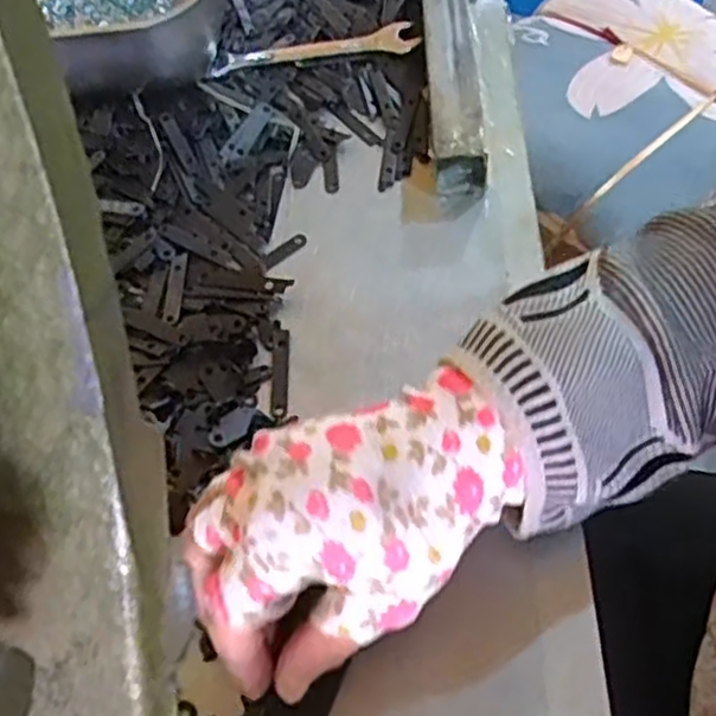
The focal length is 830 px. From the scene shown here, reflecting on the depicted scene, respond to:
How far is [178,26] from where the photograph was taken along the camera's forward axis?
0.474m

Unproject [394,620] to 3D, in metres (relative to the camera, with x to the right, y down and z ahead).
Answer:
(0.013, 0.091, 0.294)

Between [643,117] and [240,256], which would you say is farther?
[643,117]

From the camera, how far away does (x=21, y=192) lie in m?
0.112

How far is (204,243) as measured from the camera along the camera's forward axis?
464mm

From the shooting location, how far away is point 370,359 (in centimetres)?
41.9

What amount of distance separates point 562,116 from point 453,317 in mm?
498

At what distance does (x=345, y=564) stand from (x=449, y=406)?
6.7 centimetres

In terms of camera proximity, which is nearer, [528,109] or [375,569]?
[375,569]

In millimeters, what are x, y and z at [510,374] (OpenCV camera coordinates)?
(55, 6, 297)

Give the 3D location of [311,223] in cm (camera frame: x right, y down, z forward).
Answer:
(-2.7, -7.7, 47.0)

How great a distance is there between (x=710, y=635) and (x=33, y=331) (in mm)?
426

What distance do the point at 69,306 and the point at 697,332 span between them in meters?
0.262

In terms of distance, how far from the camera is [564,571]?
35.1 cm

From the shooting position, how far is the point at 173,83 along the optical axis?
0.511m

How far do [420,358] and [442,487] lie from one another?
13.9 centimetres

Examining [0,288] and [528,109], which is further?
[528,109]

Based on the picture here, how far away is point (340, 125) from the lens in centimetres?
51.1

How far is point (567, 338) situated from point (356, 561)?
114 mm

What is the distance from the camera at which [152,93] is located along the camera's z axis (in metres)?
0.516

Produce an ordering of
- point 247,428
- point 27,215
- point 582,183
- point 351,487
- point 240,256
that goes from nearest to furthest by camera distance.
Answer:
point 27,215
point 351,487
point 247,428
point 240,256
point 582,183

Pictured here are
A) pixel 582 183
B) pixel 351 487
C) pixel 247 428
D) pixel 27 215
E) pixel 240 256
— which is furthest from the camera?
pixel 582 183

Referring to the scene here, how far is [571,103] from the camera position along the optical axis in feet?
2.753
